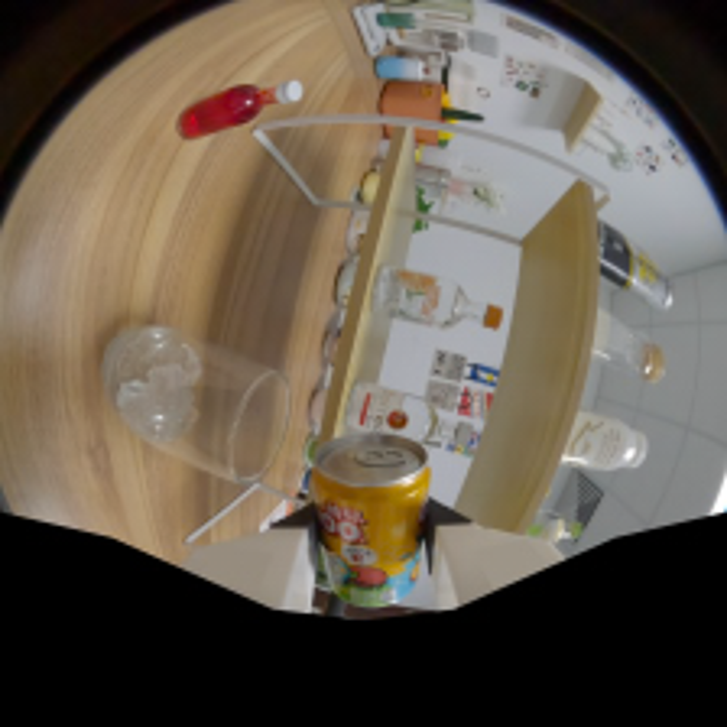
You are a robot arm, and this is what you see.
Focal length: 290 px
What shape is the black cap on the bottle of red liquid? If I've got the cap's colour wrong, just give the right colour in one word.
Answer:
White
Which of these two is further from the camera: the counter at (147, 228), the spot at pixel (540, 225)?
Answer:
The spot at pixel (540, 225).
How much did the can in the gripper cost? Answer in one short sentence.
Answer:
I can't tell what the can cost from this photo.
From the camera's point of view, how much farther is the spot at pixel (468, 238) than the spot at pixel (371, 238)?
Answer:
65.1 in.
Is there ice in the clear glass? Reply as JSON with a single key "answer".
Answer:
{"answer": "yes"}
